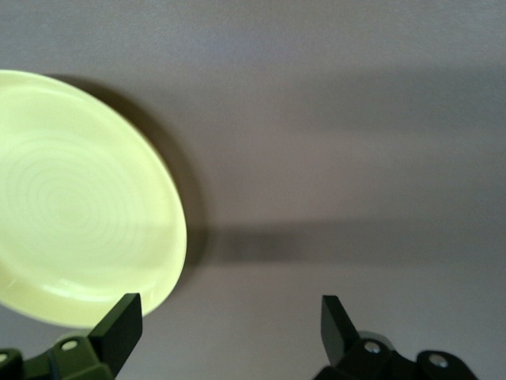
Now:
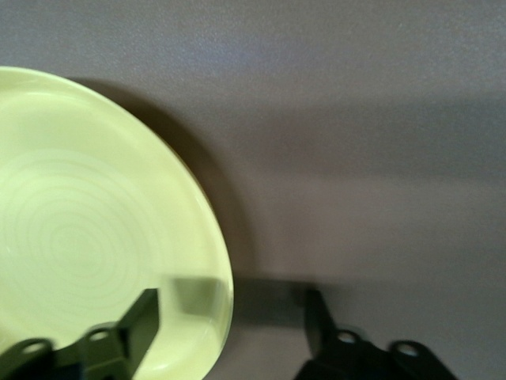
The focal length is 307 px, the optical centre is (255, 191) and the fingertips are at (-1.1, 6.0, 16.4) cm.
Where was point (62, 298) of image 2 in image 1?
[59, 244]
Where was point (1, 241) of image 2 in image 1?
[6, 203]
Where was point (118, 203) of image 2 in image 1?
[97, 169]
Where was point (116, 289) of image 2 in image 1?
[102, 235]
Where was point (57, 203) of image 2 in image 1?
[49, 170]
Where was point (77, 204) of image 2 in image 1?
[66, 171]
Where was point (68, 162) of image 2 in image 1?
[56, 139]
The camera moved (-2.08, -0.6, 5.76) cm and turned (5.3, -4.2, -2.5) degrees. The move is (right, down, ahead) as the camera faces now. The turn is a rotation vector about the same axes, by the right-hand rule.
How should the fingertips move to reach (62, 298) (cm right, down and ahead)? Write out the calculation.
In image 1: (59, 244)
Lens distortion: small
Corrected for the turn = (59, 244) rotated by (-5.3, 4.2, 2.5) degrees = (83, 263)
Disparity in y = 263 - 298 = -35 px
Pixels from centre = 263 - 191 = 72 px
Depth = (focal length * move down - pixels from centre * move ahead) / disparity = (307 * (-0.6) - 72 * 5.76) / (-35) = (-184.2 - 414.72) / (-35) = -598.92 / (-35) = 17.1 cm
Right of the camera = (x - centre x) * depth / focal length = (62 - 255) * 17.1 / 307 = -10.8 cm
Down from the camera = (y - centre y) * depth / focal length = (298 - 191) * 17.1 / 307 = 6.0 cm
Offset = (right, down, depth) - fingertips = (-10.8, 6.0, 17.1) - (-1.1, 6.0, 16.4) = (-9.7, 0.0, 0.7) cm
Between the fingers? no
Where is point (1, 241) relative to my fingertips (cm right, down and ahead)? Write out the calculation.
In image 1: (6, 203)
Lens distortion: small
Corrected for the turn = (6, 203) rotated by (-5.3, 4.2, 2.5) degrees = (39, 220)
Disparity in x = 39 - 1 = 38 px
Pixels from centre = 39 - 255 = -216 px
Depth = (focal length * move right - pixels from centre * move ahead) / disparity = (307 * (-2.08) - (-216) * 5.76) / 38 = (-638.56 - (-1244.16)) / 38 = 605.6 / 38 = 15.9 cm
Right of the camera = (x - centre x) * depth / focal length = (1 - 255) * 15.9 / 307 = -13.2 cm
Down from the camera = (y - centre y) * depth / focal length = (241 - 191) * 15.9 / 307 = 2.6 cm
Offset = (right, down, depth) - fingertips = (-13.2, 2.6, 15.9) - (-1.1, 6.0, 16.4) = (-12.1, -3.4, -0.5) cm
Between the fingers? no
